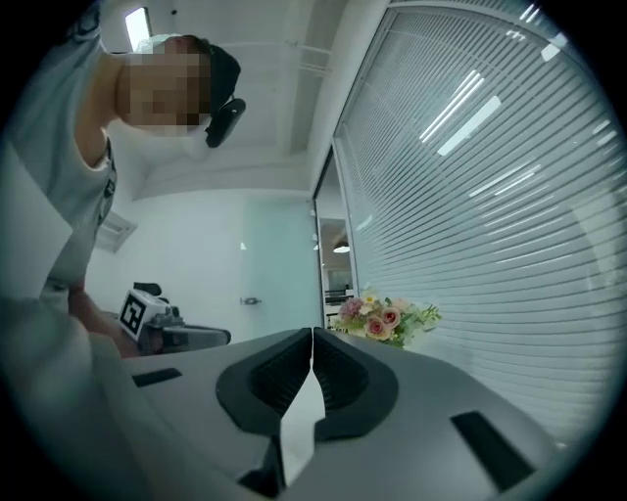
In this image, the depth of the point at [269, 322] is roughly 1507 millimeters.
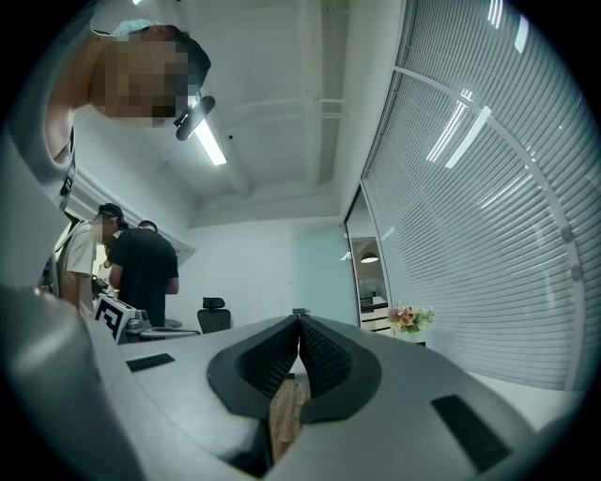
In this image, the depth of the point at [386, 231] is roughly 1105 millimeters.
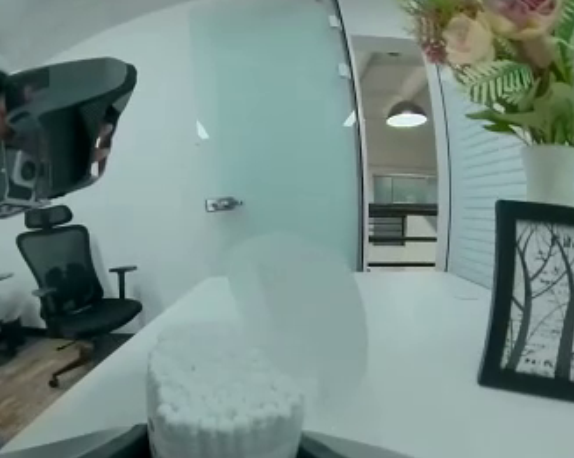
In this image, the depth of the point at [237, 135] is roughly 1603 millimeters.
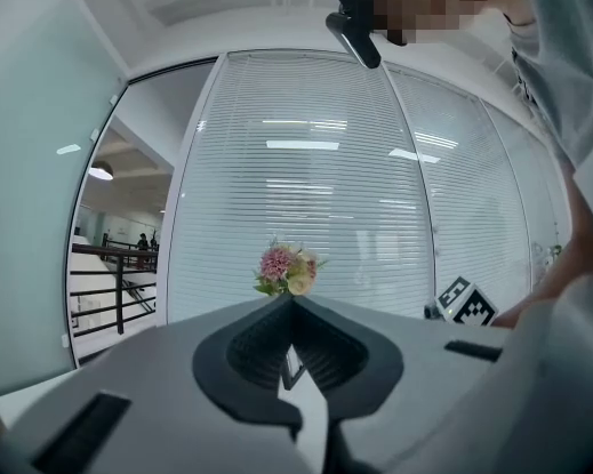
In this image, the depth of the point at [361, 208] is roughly 682 millimeters.
